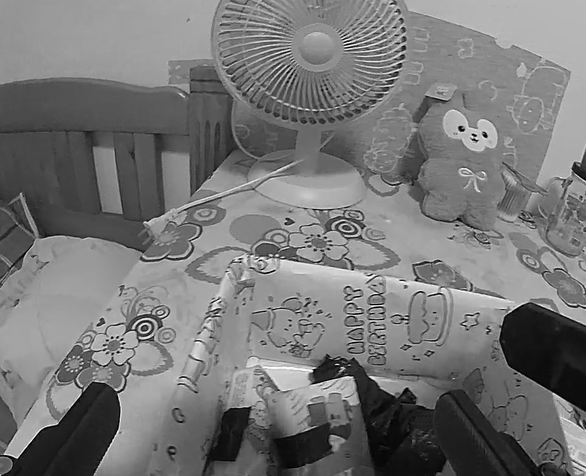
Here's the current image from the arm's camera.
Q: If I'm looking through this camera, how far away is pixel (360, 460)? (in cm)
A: Looks like 18.4 cm.
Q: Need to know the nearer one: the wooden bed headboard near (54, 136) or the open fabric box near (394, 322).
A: Going with the open fabric box.
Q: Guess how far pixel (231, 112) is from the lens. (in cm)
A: Somewhere near 60.7 cm.
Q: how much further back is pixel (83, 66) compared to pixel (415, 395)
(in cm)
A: Roughly 34.2 cm farther from the camera.
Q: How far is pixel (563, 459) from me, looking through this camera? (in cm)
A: Somewhere near 12.8 cm.
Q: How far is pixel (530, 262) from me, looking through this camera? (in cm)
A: It's 46.6 cm away.
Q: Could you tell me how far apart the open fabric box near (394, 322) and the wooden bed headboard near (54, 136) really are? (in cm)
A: approx 75.3 cm
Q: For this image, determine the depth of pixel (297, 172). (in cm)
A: The camera is 53.4 cm from pixel (297, 172).
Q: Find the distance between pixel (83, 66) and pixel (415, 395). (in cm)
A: Roughly 75.4 cm.
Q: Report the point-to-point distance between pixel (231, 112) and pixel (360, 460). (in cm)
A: It's about 55.8 cm.
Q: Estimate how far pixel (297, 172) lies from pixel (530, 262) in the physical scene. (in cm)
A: My estimate is 36.1 cm.
